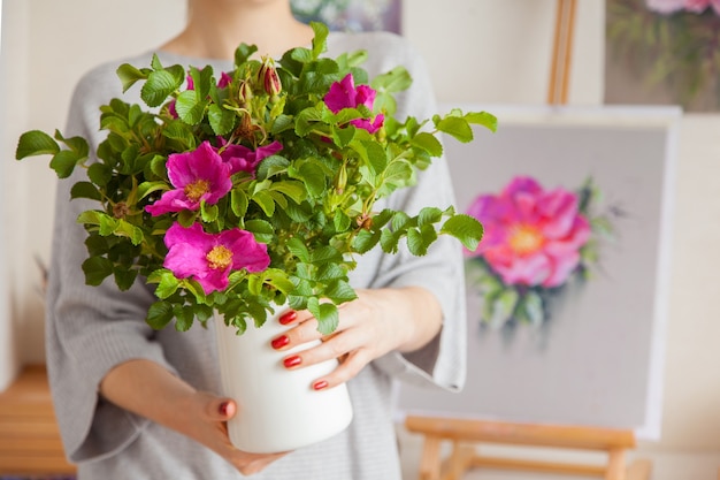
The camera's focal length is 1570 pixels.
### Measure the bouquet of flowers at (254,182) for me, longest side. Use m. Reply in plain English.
Roughly 0.44 m at its longest.

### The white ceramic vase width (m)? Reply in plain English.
0.13 m

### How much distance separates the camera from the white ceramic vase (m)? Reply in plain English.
Close to 1.56 m.

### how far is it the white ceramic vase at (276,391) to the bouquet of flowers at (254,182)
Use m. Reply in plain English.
Around 0.25 m, point to point.

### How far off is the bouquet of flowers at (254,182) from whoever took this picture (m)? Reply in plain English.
The bouquet of flowers at (254,182) sits about 1.42 m away.

